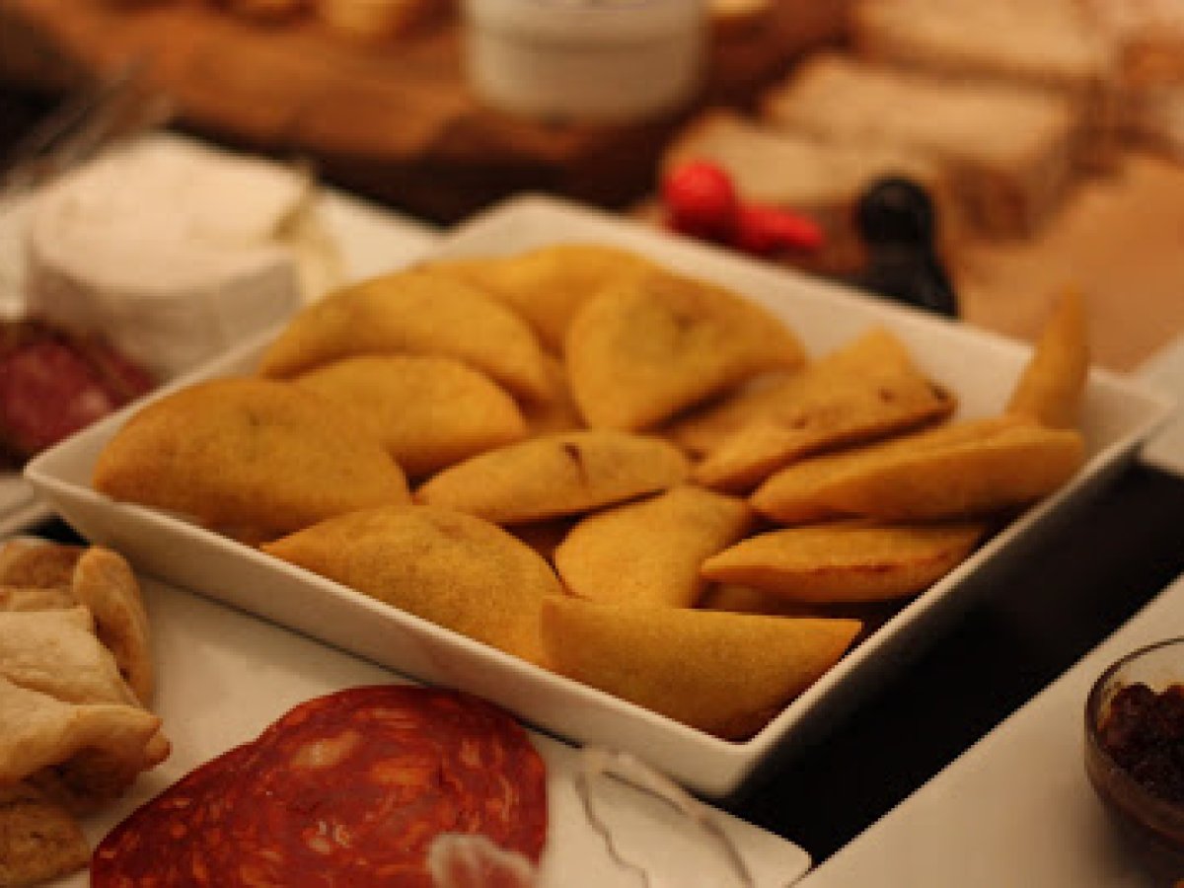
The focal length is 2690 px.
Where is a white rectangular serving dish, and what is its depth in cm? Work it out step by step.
Position in the image: (556, 694)
Edge pixels: (76, 528), (1153, 428)
Apparent size = √((1153 - 76)² + (528 - 428)²) = 1082 px
Actual size ≈ 28.6 cm
Depth = focal length × actual size / apparent size = 2690 × 28.6 / 1082 = 71.1 cm
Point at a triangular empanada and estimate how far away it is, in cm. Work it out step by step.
Position in the image: (694, 658)
Edge pixels: (545, 641), (829, 668)
Apparent size = √((829 - 545)² + (668 - 641)²) = 285 px
Actual size ≈ 7.0 cm
Depth = focal length × actual size / apparent size = 2690 × 7.0 / 285 = 66.1 cm
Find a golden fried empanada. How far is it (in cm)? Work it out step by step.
Position in the image: (927, 474)
Edge pixels: (750, 499), (1083, 452)
Apparent size = √((1083 - 750)² + (499 - 452)²) = 336 px
Actual size ≈ 8.8 cm
Depth = focal length × actual size / apparent size = 2690 × 8.8 / 336 = 70.5 cm
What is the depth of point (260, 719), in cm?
68.8
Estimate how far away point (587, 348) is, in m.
0.772
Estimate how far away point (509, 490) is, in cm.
71.0
